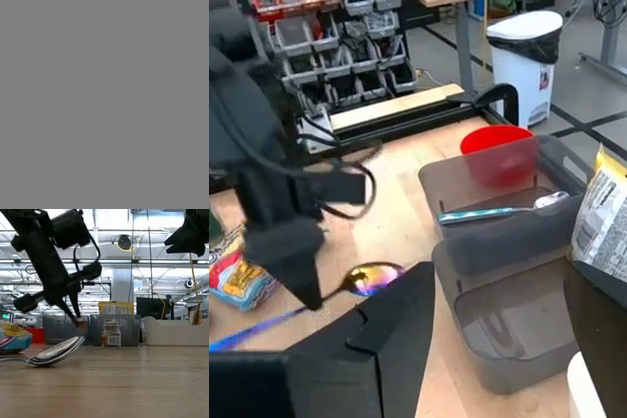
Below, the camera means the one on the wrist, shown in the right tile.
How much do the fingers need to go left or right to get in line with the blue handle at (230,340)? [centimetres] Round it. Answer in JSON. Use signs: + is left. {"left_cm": 26}
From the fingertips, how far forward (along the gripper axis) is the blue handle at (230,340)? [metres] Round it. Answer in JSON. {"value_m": 0.23}
